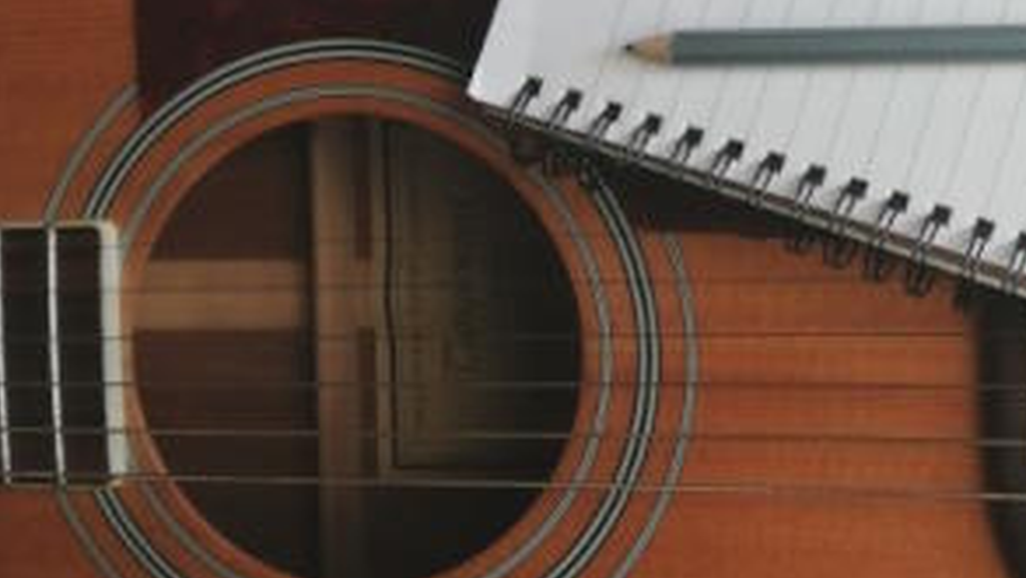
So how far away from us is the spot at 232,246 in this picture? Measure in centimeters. ~51.9 centimeters
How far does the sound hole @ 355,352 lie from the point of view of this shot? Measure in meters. ~0.510 meters
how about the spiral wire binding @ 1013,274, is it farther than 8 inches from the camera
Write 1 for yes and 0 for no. 1
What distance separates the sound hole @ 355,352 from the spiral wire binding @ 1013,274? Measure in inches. ~6.6 inches
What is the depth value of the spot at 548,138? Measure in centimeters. ~45.3 centimeters
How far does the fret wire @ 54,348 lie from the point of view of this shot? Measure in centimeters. ~47.4 centimeters
